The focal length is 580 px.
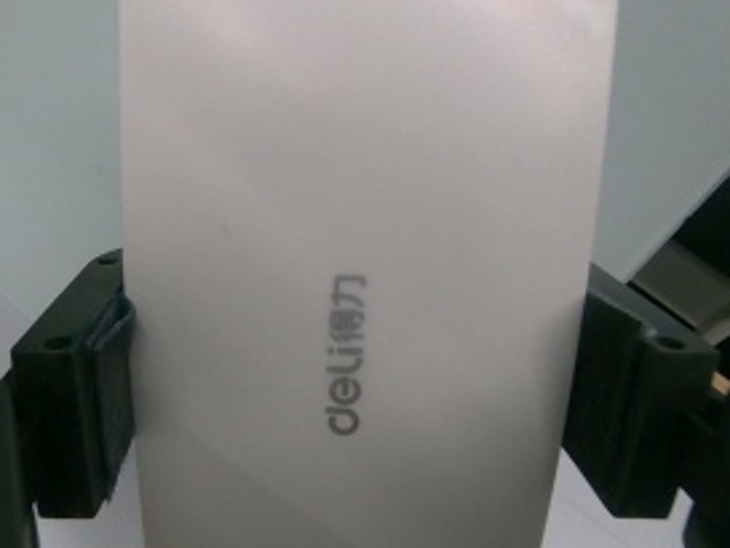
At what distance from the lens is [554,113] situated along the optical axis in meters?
0.081

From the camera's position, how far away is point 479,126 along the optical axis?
0.080 m

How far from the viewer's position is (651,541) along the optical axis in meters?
0.282

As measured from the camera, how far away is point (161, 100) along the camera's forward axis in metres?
0.076

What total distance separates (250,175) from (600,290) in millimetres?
53

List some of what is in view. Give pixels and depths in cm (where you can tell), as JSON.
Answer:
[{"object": "board", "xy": [14, 145]}, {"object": "eraser", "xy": [348, 215], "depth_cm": 8.1}]

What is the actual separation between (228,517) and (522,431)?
47mm

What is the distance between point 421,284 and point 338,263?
0.47 inches

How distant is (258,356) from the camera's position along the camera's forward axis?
8.4 cm

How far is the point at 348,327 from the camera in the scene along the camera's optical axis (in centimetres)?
8.4

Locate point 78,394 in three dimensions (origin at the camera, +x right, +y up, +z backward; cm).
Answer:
(-3.4, -1.5, -6.6)

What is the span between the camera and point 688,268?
1.569m

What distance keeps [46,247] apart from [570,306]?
166 mm

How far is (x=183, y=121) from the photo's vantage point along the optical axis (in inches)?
3.01

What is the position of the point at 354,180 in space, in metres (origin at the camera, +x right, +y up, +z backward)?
(-0.002, 0.013, -0.080)
